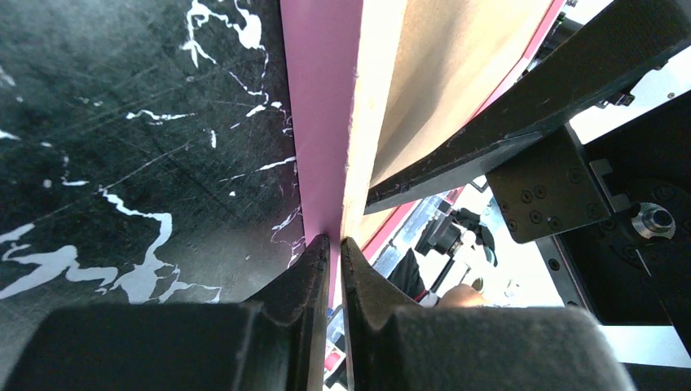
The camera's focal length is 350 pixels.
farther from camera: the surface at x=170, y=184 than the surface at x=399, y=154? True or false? False.
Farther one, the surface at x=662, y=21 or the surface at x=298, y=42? Probably the surface at x=662, y=21.
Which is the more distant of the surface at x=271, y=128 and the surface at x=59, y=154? The surface at x=271, y=128, I'd say.
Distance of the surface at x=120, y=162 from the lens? Somewhere near 0.061 m.
